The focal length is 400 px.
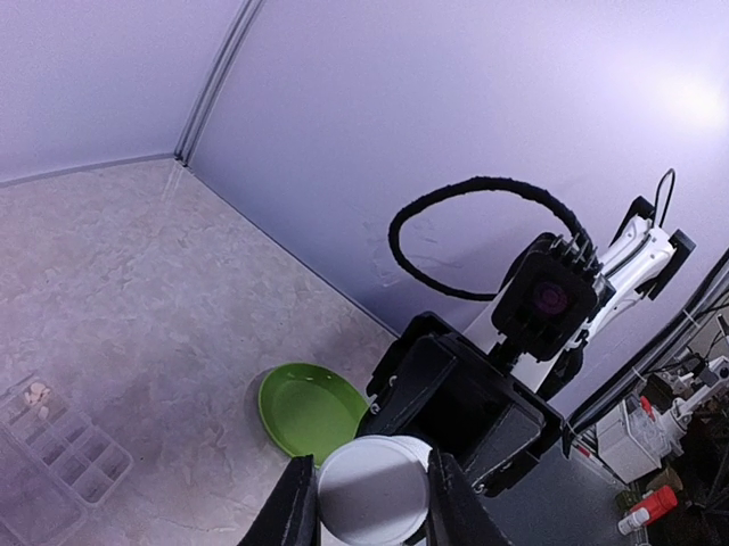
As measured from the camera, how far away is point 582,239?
0.499ft

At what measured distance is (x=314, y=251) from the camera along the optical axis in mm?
799

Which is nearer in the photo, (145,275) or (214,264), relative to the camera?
(145,275)

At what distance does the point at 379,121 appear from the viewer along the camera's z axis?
2.213ft

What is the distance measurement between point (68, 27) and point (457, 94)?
62.1cm

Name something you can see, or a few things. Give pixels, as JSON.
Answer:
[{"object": "clear box", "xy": [51, 461]}]

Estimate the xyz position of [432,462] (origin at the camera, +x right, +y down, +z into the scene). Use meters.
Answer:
(0.016, 0.044, 0.087)

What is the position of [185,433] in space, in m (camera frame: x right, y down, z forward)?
(-0.180, 0.159, 0.351)

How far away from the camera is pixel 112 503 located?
25.4 cm

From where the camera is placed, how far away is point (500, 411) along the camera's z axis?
170 mm

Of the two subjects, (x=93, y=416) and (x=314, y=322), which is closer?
(x=93, y=416)

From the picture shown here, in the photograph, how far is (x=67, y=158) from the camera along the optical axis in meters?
0.545

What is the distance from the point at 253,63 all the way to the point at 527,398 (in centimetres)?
78.8

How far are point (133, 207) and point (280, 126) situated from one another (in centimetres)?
32.5

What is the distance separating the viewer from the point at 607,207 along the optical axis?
0.583 metres

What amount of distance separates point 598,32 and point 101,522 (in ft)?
2.892

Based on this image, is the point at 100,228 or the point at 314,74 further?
the point at 314,74

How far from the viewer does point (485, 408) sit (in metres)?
0.177
